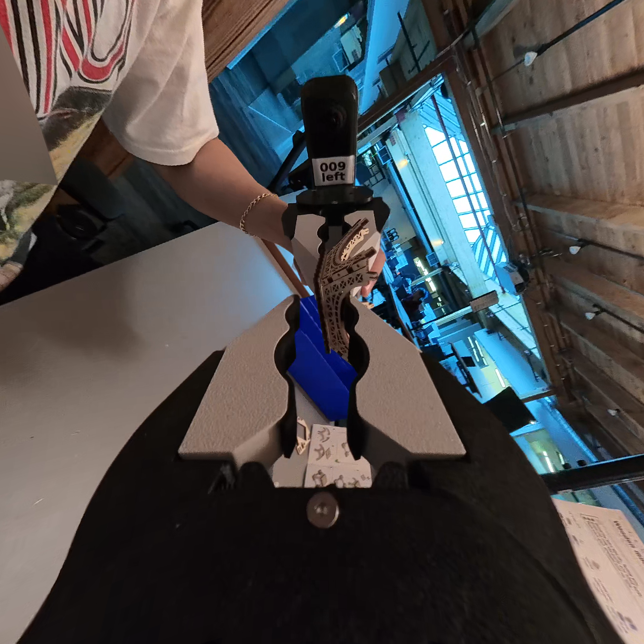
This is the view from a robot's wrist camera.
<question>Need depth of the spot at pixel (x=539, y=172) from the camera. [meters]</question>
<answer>about 4.143 m</answer>
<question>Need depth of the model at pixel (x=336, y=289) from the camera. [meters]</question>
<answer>about 0.132 m</answer>
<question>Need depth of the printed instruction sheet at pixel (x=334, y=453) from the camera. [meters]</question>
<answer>about 0.575 m</answer>
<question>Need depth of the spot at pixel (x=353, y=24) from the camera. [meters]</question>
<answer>about 4.357 m</answer>
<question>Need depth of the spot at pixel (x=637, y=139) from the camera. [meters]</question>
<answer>about 2.562 m</answer>
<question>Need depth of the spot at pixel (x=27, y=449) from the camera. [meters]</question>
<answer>about 0.232 m</answer>
